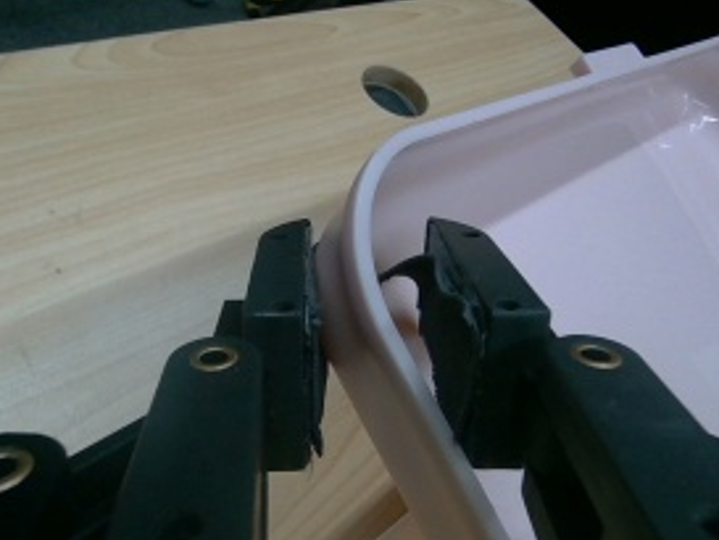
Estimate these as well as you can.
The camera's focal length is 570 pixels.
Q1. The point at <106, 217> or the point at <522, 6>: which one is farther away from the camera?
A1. point at <522, 6>

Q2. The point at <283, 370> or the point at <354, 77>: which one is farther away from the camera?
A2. point at <354, 77>

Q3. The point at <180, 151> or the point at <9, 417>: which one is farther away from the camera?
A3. point at <180, 151>

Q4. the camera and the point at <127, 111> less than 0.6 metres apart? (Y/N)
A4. Y.

